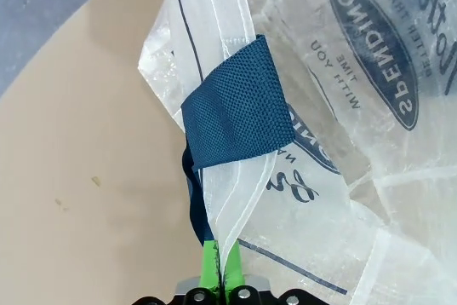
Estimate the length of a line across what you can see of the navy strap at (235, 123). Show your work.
Physical size ~ 3.7 cm
Edge pixels: (218, 66), (246, 158)
Size in the image = sqrt((246 - 218)**2 + (158 - 66)**2) = 96 px
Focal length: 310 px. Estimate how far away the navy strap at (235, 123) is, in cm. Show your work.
Depth = focal length * physical size / size in the image = 310 * 3.7 / 96 = 11.9 cm
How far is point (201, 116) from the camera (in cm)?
12.7
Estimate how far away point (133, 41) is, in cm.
33.4
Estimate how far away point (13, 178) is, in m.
0.33
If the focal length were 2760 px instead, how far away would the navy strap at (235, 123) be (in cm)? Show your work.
Depth = focal length * physical size / size in the image = 2760 * 3.7 / 96 = 106.4 cm
